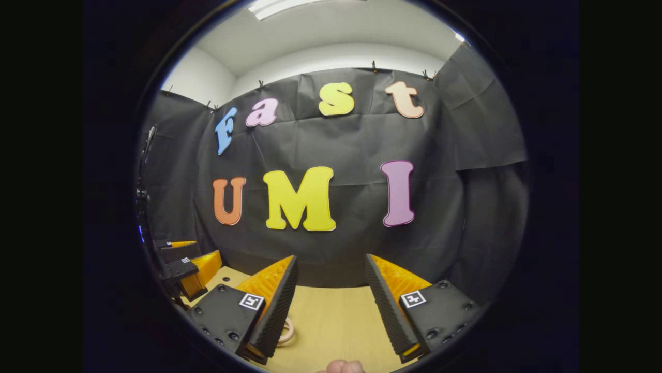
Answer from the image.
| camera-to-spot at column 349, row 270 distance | 0.77 m |
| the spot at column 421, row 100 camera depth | 0.67 m |
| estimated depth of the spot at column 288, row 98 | 0.75 m |
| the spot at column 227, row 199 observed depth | 0.80 m |
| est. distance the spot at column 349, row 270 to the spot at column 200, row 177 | 1.08 m |
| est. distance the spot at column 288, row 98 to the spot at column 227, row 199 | 0.70 m |
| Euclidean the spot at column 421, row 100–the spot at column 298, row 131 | 0.70 m |
